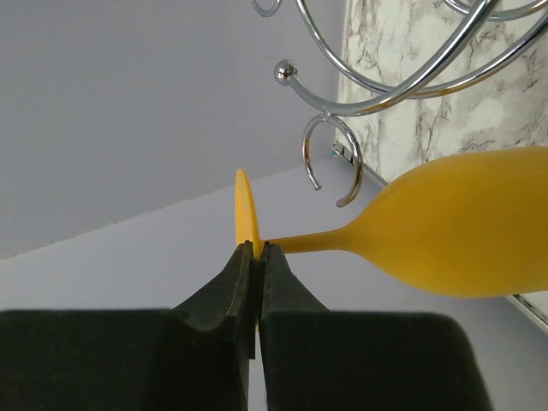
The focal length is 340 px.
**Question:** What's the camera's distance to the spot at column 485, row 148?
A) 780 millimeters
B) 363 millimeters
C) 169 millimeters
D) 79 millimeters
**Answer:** B

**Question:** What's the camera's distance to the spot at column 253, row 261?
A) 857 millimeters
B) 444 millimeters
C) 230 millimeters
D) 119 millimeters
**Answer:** D

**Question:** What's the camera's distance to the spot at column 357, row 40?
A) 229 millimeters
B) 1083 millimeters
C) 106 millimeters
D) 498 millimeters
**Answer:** D

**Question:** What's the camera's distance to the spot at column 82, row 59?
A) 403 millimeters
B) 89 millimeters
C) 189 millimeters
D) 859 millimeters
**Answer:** A

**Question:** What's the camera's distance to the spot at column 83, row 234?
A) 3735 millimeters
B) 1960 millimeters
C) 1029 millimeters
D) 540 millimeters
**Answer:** D

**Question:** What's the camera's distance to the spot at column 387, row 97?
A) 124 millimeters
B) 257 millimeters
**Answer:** A

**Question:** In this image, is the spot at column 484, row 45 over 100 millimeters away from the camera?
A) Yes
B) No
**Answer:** A

